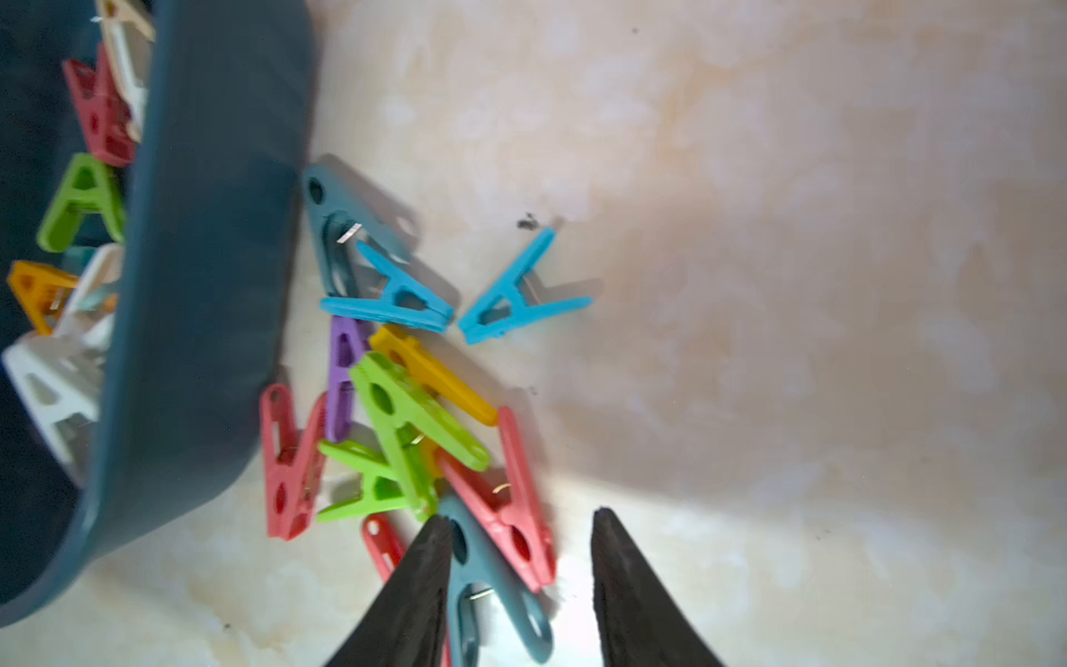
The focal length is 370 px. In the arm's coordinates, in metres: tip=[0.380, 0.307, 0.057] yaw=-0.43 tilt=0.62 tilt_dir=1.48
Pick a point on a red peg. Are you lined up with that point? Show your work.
Red peg: at (517, 520)
Going straight down, the gripper lands at: (553, 488)
Gap right in the picture ≈ -0.010 m
Gap up in the picture ≈ -0.007 m
Picture right, in the arm's axes = (cos(yaw), sin(yaw)) = (cos(-0.43), sin(-0.43)) = (0.909, -0.417)
Picture up, in the arm's axes = (-sin(yaw), cos(yaw)) = (0.417, 0.909)
Move = gap right × picture right + gap up × picture up = -0.010 × (0.909, -0.417) + (-0.007) × (0.417, 0.909) = (-0.012, -0.002) m
New position = tip + move = (0.380, 0.307) + (-0.012, -0.002) = (0.368, 0.305) m
Length of the move = √((-0.012)² + (-0.002)²) = 0.012 m
Lined up (within 0.02 m)? 0.012 < 0.02, so yes
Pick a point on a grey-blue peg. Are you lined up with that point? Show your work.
Grey-blue peg: at (490, 582)
Going straight down, the gripper lands at: (553, 488)
Gap right in the picture ≈ -0.020 m
Gap up in the picture ≈ -0.027 m
Picture right, in the arm's axes = (cos(yaw), sin(yaw)) = (cos(-0.43), sin(-0.43)) = (0.909, -0.417)
Picture up, in the arm's axes = (-sin(yaw), cos(yaw)) = (0.417, 0.909)
Move = gap right × picture right + gap up × picture up = -0.020 × (0.909, -0.417) + (-0.027) × (0.417, 0.909) = (-0.029, -0.016) m
New position = tip + move = (0.380, 0.307) + (-0.029, -0.016) = (0.351, 0.291) m
Length of the move = √((-0.029)² + (-0.016)²) = 0.033 m
Lined up (within 0.02 m)? 0.033 ≥ 0.02, so no
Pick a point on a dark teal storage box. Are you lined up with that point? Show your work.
Dark teal storage box: at (213, 277)
Going straight down, the gripper lands at: (553, 488)
Gap right in the picture ≈ -0.102 m
Gap up in the picture ≈ 0.067 m
Picture right, in the arm's axes = (cos(yaw), sin(yaw)) = (cos(-0.43), sin(-0.43)) = (0.909, -0.417)
Picture up, in the arm's axes = (-sin(yaw), cos(yaw)) = (0.417, 0.909)
Move = gap right × picture right + gap up × picture up = -0.102 × (0.909, -0.417) + 0.067 × (0.417, 0.909) = (-0.065, 0.103) m
New position = tip + move = (0.380, 0.307) + (-0.065, 0.103) = (0.315, 0.410) m
Length of the move = √((-0.065)² + 0.103²) = 0.122 m
Lined up (within 0.02 m)? 0.122 ≥ 0.02, so no
